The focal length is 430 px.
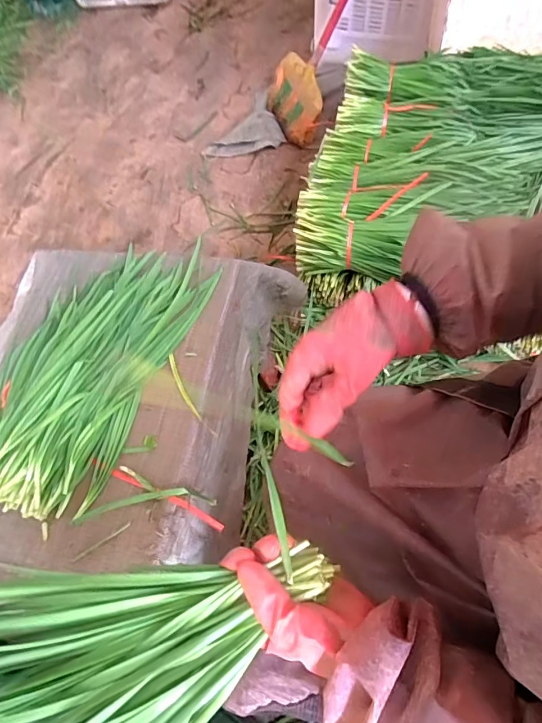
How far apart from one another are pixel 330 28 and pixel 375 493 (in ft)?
3.822

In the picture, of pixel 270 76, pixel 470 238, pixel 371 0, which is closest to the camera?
pixel 470 238

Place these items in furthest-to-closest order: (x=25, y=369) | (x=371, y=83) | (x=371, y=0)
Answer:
1. (x=371, y=0)
2. (x=371, y=83)
3. (x=25, y=369)

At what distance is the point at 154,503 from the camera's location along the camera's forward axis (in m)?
0.499

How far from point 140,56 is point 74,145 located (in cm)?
37.6

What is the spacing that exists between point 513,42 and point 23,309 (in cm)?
102.7

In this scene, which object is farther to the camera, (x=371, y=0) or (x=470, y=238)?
(x=371, y=0)

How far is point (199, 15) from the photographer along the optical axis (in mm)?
1531

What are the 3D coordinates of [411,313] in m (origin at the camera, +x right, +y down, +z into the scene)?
(0.107, -0.034, 0.326)

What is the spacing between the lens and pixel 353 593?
1.035 feet

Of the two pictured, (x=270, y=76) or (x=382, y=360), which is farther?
(x=270, y=76)

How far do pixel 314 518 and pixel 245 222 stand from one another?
0.864 meters

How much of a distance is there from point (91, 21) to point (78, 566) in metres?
1.791

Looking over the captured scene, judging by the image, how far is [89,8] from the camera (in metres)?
1.615

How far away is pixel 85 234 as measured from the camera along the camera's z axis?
1.221 meters

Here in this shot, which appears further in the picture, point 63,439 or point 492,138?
point 492,138

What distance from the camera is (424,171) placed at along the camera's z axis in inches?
33.00

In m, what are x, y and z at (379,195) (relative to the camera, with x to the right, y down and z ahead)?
(0.208, -0.307, 0.846)

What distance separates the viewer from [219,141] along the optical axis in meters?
1.278

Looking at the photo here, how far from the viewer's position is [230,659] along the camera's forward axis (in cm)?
28.7

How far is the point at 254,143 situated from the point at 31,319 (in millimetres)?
832

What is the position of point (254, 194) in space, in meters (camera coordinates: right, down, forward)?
(-0.037, -0.427, 1.190)

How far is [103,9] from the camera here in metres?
1.599
